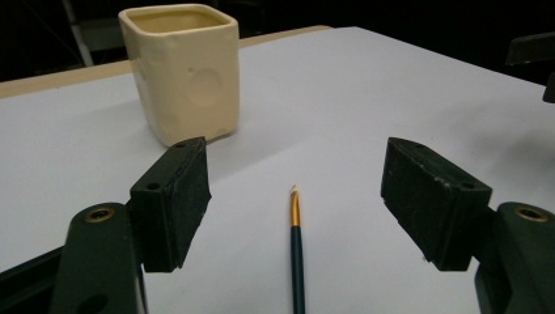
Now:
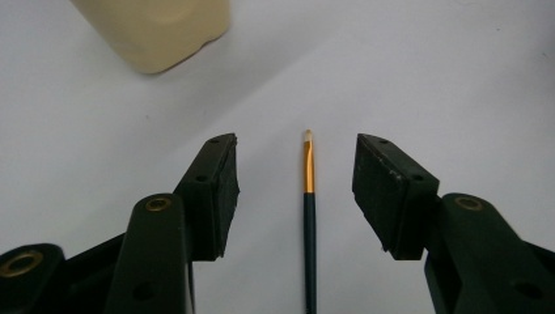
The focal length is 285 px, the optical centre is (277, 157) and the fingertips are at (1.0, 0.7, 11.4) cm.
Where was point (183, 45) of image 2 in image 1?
[204, 128]
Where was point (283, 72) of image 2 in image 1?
[274, 155]
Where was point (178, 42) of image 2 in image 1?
[201, 124]
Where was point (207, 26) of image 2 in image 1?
[223, 119]
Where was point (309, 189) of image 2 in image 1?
[295, 222]
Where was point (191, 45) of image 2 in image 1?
[209, 130]
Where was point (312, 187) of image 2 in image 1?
[297, 222]
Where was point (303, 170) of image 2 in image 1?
[289, 212]
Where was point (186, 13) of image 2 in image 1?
[211, 103]
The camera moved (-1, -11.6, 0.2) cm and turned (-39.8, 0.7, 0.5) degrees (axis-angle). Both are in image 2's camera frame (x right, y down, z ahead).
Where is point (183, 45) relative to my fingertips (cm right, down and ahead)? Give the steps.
Same point in image 1: (204, 128)
Lens distortion: small
Without the rotation = (204, 128) rotated by (39.8, -0.7, -0.5) degrees = (167, -134)
Shift in y = -134 − 45 = -179 px
Pixels from centre = -134 − 157 = -291 px
Depth = (focal length × move down − pixels from centre × move ahead) ÷ shift = (285 × (-11.6) − (-291) × 0.2) ÷ (-179) = (-3306 − (-58.2)) ÷ (-179) = -3247.8 ÷ (-179) = 18.1 cm
Right of the camera = (x − centre x) × depth ÷ focal length = (183 − 277) × 18.1 ÷ 285 = -6.0 cm
Down from the camera = (y − centre y) × depth ÷ focal length = (45 − 157) × 18.1 ÷ 285 = -7.1 cm
From the fingertips = (right, down, depth) − fingertips = (-6.0, -7.1, 18.1) − (1.0, 0.7, 11.4) = (-7.0, -7.8, 6.7) cm
Between the fingers? no
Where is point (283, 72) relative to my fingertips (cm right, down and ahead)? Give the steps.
Same point in image 1: (274, 155)
Lens distortion: small
Without the rotation = (274, 155) rotated by (39.8, -0.7, -0.5) degrees = (268, -84)
Shift in y = -84 − 72 = -156 px
Pixels from centre = -84 − 157 = -241 px
Depth = (focal length × move down − pixels from centre × move ahead) ÷ shift = (285 × (-11.6) − (-241) × 0.2) ÷ (-156) = (-3306 − (-48.2)) ÷ (-156) = -3257.8 ÷ (-156) = 20.9 cm
Right of the camera = (x − centre x) × depth ÷ focal length = (283 − 277) × 20.9 ÷ 285 = 0.4 cm
Down from the camera = (y − centre y) × depth ÷ focal length = (72 − 157) × 20.9 ÷ 285 = -6.2 cm
From the fingertips = (right, down, depth) − fingertips = (0.4, -6.2, 20.9) − (1.0, 0.7, 11.4) = (-0.6, -6.9, 9.5) cm
Between the fingers? no
